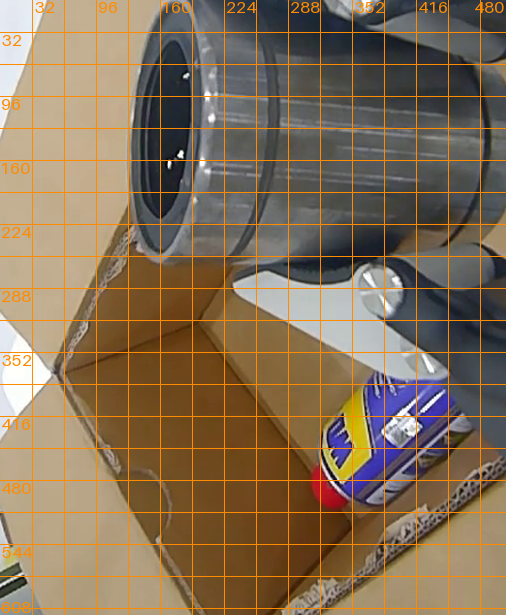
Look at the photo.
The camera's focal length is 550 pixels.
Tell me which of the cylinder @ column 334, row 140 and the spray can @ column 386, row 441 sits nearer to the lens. cylinder
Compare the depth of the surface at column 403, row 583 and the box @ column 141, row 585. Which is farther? box @ column 141, row 585
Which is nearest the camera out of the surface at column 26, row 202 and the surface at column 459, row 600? surface at column 459, row 600
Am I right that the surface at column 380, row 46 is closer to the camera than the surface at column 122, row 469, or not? Yes
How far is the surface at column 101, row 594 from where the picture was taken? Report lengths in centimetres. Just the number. 43
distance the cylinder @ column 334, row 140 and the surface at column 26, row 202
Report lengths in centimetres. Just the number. 35
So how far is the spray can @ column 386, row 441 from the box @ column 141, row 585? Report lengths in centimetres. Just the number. 19
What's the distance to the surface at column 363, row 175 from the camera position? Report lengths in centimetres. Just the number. 9
